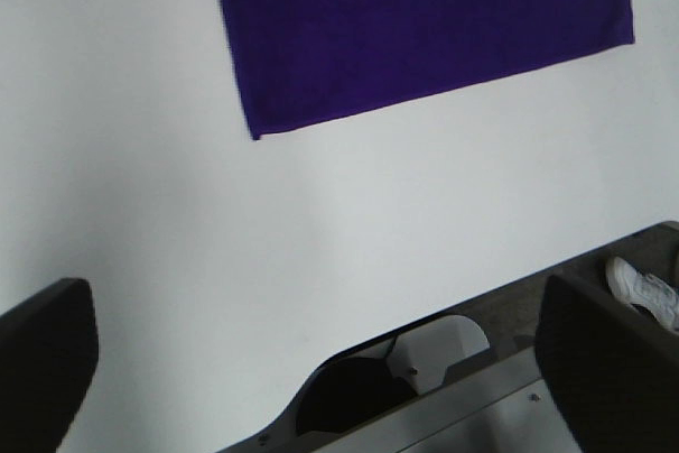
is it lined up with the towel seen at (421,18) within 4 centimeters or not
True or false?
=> False
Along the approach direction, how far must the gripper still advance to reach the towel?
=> 26.2 centimeters
